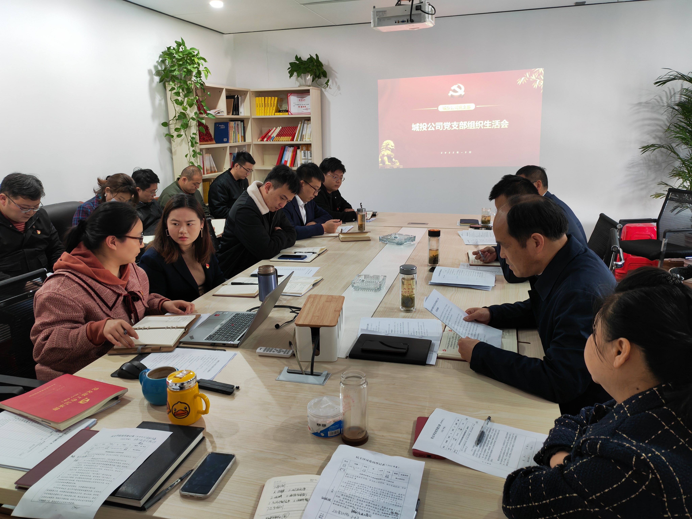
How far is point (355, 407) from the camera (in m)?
1.305
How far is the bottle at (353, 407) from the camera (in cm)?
133.9
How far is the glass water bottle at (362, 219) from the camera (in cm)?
408.2
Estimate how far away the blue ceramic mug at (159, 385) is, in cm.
157.0
